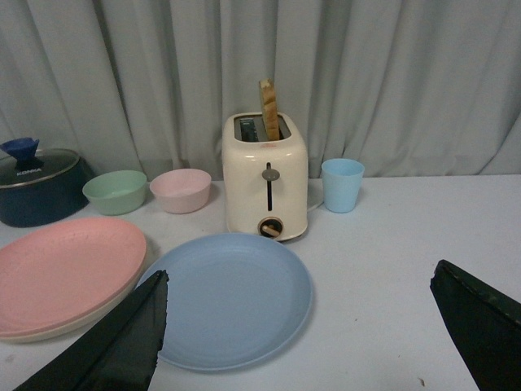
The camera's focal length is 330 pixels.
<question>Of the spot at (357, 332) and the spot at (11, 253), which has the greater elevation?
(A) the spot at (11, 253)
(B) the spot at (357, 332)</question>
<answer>(A)</answer>
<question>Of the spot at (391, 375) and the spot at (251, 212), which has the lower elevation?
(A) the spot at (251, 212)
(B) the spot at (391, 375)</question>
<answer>(B)</answer>
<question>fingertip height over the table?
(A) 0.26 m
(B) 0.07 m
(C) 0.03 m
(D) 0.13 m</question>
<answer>(A)</answer>
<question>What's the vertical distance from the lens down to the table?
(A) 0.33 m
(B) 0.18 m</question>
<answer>(A)</answer>
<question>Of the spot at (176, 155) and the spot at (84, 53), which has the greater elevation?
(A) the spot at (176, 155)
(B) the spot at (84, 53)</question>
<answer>(B)</answer>
